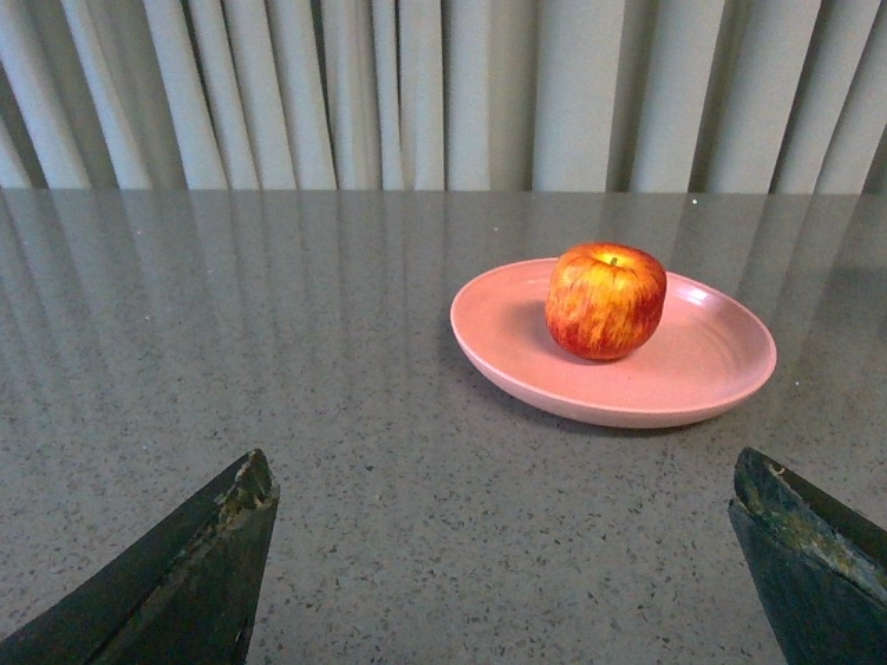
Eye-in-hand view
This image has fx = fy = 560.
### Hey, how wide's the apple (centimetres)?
Maybe 7 cm.

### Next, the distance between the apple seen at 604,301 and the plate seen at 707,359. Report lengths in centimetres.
Roughly 9 cm in a straight line.

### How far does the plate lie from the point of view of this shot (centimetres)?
34 cm, roughly.

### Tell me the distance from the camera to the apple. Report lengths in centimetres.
Looks like 31 cm.

